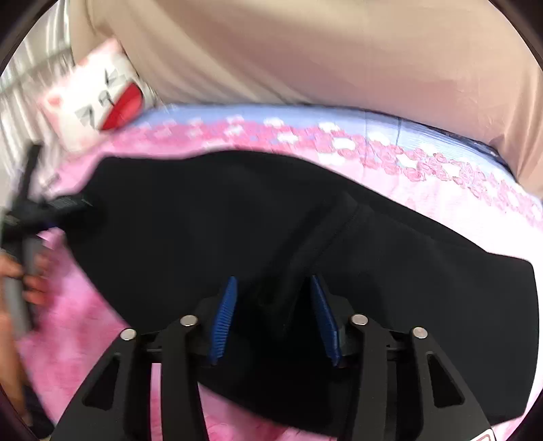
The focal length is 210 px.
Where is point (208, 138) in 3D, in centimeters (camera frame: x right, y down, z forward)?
(-11.8, -16.4, 35.1)

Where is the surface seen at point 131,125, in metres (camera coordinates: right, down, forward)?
(-0.474, -0.341, 0.522)

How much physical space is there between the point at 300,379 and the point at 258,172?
189 mm

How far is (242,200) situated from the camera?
0.618 feet

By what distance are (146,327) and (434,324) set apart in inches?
8.22

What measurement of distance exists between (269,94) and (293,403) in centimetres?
50.0

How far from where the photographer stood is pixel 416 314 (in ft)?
0.35

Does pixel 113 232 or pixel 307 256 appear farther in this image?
pixel 113 232

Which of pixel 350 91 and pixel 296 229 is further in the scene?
pixel 350 91

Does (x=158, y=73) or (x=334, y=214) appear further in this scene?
(x=158, y=73)

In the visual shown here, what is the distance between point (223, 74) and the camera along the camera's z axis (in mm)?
370

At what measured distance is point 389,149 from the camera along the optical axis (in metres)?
0.29

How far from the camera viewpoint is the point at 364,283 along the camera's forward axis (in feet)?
0.41

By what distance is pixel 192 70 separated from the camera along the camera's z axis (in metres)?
0.37

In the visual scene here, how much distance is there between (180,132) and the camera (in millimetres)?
393

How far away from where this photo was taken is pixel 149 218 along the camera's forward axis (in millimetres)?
194

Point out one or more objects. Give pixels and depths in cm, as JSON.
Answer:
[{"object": "pants", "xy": [210, 210], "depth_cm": 18.7}]

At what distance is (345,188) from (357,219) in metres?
0.04
